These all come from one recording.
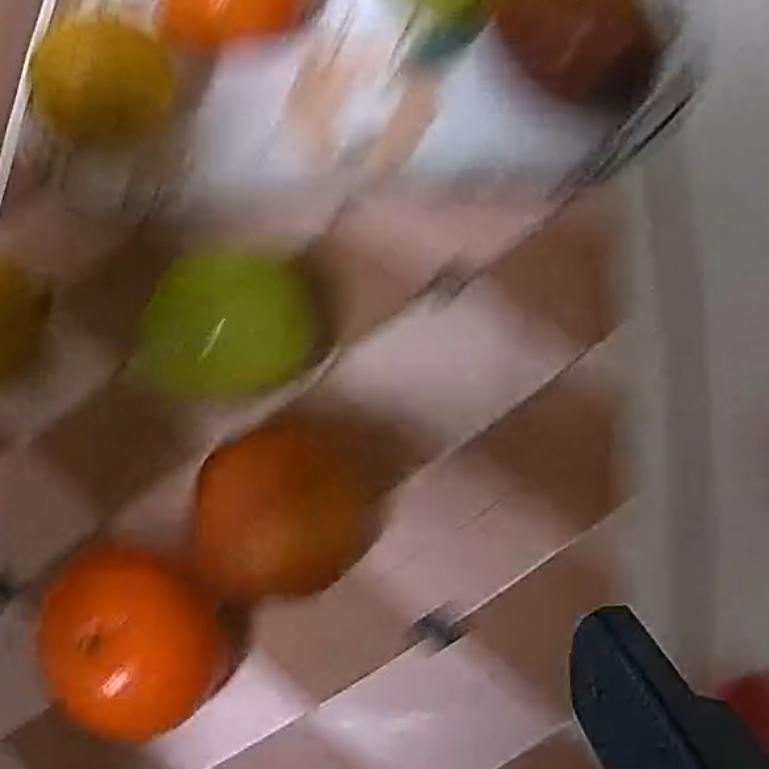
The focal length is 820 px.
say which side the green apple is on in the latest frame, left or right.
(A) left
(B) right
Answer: (A)
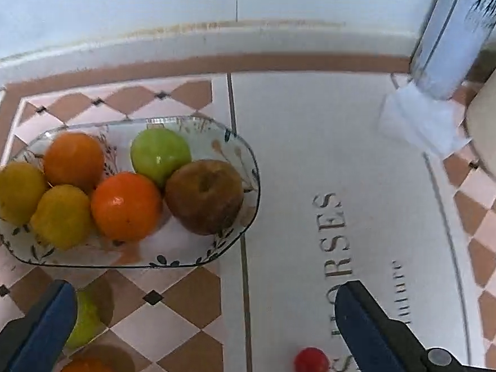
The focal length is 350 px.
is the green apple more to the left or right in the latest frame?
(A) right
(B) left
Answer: (B)
